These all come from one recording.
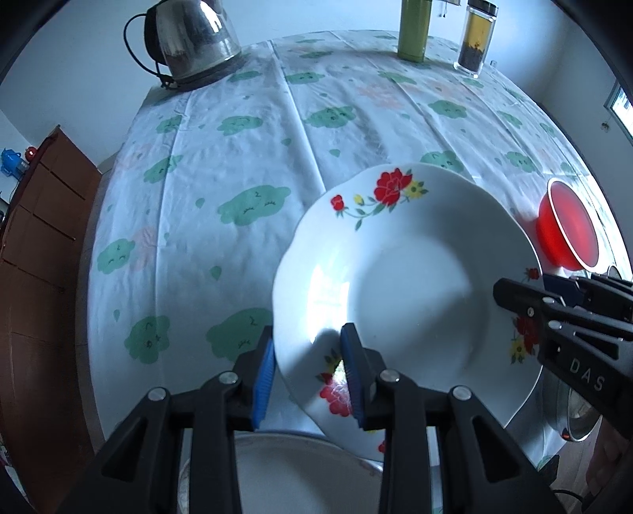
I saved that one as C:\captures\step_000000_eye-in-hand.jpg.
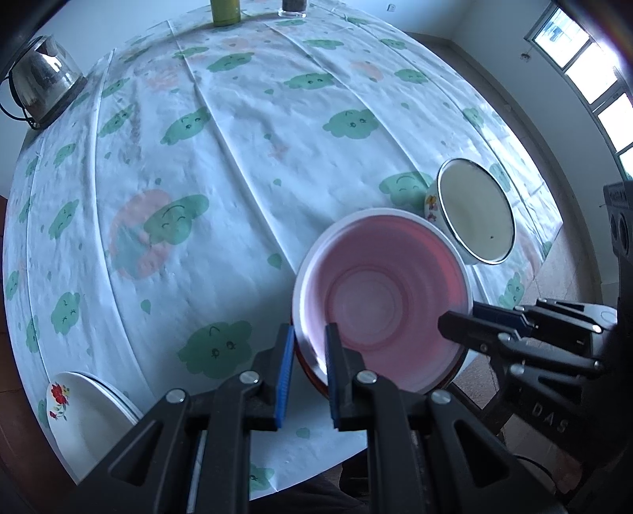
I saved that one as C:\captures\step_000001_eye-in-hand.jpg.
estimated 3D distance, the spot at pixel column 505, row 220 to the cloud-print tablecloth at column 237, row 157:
11.0 inches
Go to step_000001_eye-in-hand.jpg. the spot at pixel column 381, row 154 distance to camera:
8.9 inches
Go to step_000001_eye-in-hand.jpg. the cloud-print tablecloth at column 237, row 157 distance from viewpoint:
8.3 inches
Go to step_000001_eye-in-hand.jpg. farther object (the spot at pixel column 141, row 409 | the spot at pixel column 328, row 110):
The spot at pixel column 328, row 110
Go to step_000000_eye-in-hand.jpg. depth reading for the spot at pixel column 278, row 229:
8.2 inches
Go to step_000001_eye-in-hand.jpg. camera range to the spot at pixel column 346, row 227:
5.6 inches
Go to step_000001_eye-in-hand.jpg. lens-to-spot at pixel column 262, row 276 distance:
7.6 inches
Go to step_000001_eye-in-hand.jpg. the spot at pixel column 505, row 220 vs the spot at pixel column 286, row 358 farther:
The spot at pixel column 505, row 220
